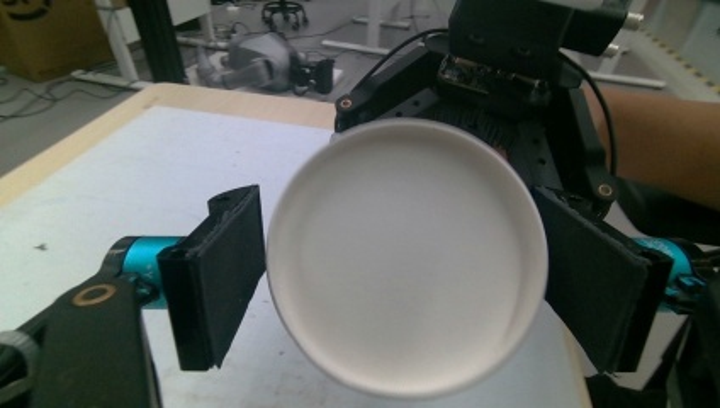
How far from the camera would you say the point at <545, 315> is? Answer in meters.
0.284

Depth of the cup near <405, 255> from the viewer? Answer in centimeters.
8.8

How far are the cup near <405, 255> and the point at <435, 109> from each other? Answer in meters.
0.101

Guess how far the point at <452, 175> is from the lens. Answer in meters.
0.088

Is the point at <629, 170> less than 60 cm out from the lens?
Yes.

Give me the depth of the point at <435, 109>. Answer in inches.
6.6

